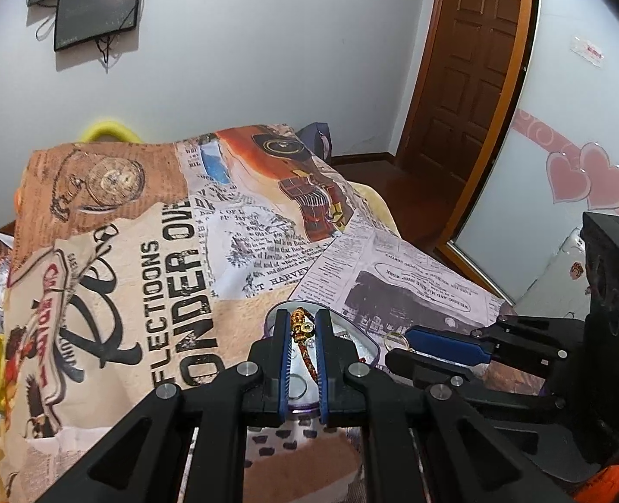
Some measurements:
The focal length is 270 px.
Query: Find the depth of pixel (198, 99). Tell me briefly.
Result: Approximately 42.2 inches.
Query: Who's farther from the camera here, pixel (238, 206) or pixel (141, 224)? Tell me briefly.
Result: The farther one is pixel (238, 206).
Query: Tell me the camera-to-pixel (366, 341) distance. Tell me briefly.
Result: Close to 8.1 inches.
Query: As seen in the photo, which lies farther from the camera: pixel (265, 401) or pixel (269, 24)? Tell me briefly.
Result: Pixel (269, 24) is the more distant one.
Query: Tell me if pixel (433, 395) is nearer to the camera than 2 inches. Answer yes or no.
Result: No
